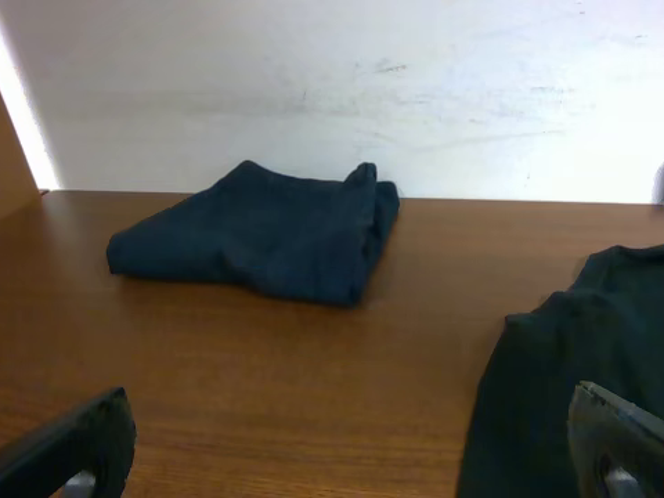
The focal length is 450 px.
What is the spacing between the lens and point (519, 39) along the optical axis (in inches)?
19.96

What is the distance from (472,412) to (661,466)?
25.2cm

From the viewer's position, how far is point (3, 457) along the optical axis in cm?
6.7

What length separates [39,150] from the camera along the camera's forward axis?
695 millimetres

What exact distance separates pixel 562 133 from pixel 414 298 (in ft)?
1.025

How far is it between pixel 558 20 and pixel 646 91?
0.457ft

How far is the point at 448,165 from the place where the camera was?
59.6 cm

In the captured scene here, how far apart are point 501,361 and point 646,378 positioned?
0.334 feet

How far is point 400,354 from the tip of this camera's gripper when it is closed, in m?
0.270

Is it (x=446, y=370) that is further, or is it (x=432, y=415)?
(x=446, y=370)

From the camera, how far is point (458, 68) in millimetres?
535

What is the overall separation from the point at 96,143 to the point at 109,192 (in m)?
0.075

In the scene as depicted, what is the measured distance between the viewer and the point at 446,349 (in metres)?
0.359

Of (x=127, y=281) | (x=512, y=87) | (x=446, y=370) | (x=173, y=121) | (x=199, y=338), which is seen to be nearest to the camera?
(x=446, y=370)

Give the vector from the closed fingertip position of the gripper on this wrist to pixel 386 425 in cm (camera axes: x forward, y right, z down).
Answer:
(20.2, 3.3, 8.4)

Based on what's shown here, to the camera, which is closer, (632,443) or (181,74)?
(632,443)

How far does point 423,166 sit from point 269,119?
218 millimetres

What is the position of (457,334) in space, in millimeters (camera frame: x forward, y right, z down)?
(373, 106, 72)

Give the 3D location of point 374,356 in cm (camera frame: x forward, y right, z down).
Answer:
(35.6, 3.4, 8.5)

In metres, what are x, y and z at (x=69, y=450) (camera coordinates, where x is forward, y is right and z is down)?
(0.076, -0.044, 0.034)

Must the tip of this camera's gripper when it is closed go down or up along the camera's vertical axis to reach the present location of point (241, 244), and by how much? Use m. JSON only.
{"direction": "up", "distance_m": 0.039}

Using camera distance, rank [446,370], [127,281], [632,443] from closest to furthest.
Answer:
[632,443]
[446,370]
[127,281]

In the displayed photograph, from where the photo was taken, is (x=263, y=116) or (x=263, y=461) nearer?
(x=263, y=461)

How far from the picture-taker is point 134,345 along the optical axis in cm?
38.6

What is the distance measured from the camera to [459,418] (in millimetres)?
298

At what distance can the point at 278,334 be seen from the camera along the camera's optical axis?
0.387m

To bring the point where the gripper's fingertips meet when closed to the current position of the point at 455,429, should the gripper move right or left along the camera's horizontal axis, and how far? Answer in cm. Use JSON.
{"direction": "right", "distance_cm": 7.8}
